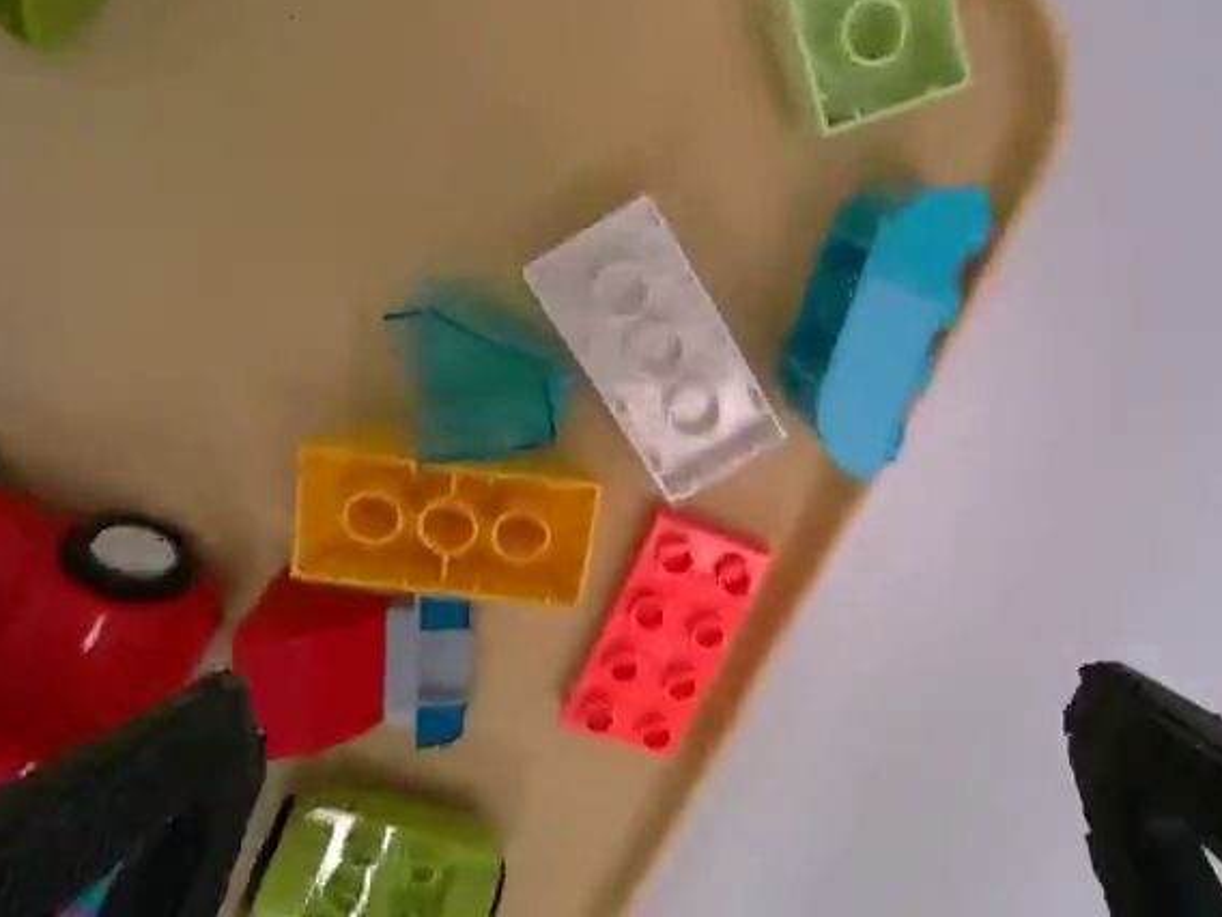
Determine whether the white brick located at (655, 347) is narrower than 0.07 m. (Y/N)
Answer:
Y.
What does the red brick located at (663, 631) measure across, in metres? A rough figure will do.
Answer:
0.03 m.
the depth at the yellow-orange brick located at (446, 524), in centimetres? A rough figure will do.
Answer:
18 cm.
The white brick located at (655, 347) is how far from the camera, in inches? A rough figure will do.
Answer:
7 in.
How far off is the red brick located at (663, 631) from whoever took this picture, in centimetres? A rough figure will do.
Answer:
21 cm.
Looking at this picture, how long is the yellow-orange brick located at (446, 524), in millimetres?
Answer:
65 mm.
